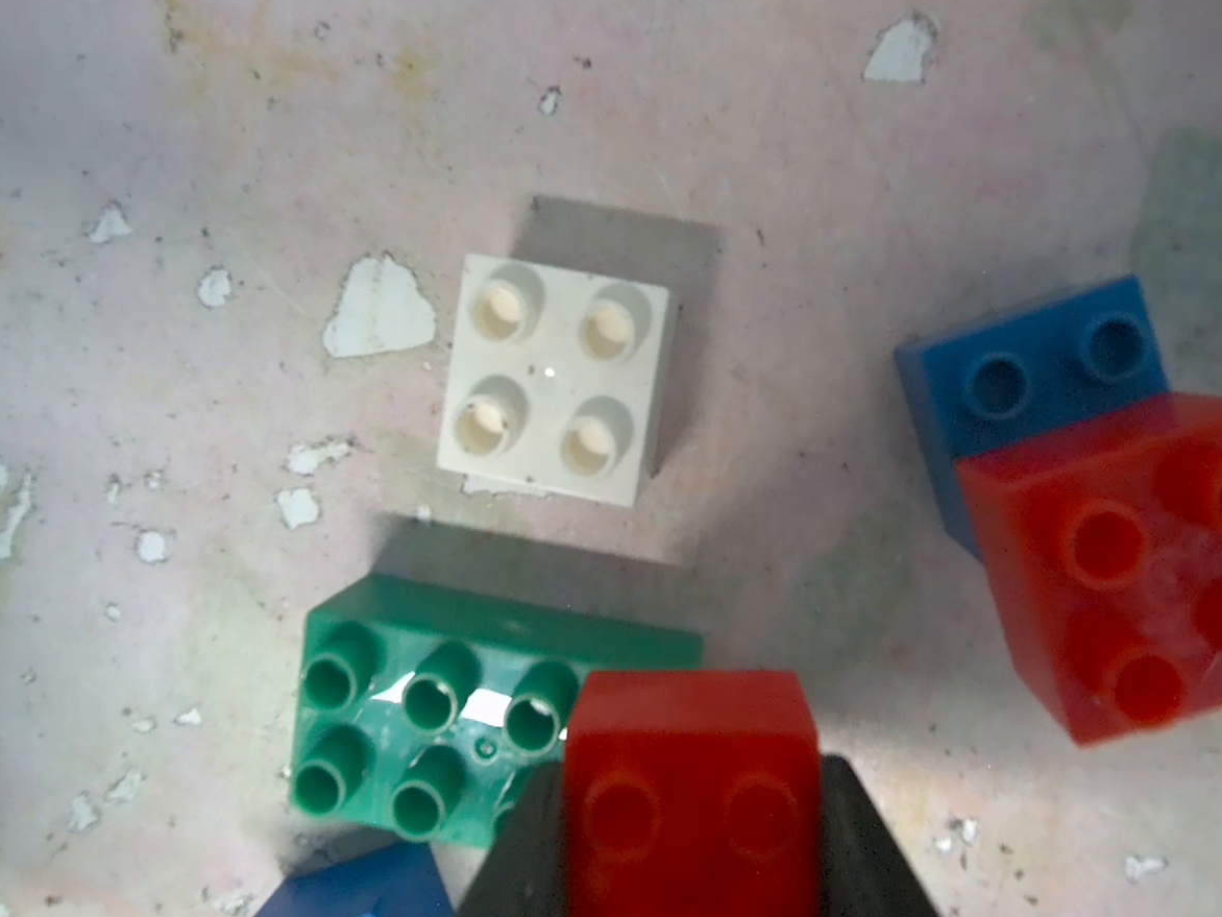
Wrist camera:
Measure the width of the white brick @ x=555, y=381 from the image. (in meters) 0.03
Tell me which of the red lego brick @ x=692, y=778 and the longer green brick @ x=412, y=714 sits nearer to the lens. red lego brick
